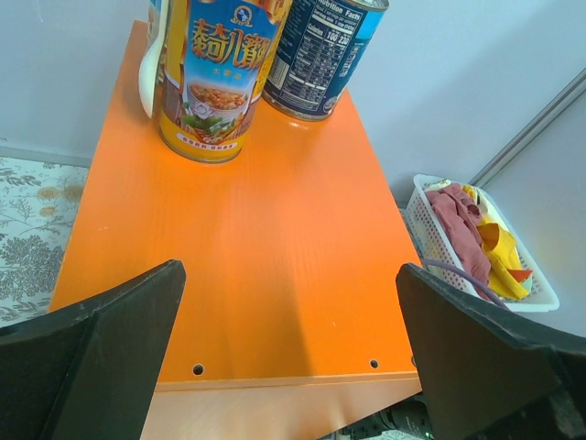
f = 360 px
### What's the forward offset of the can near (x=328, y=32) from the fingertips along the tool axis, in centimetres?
Still 21.3 centimeters.

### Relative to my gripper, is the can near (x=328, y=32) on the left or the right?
The answer is right.

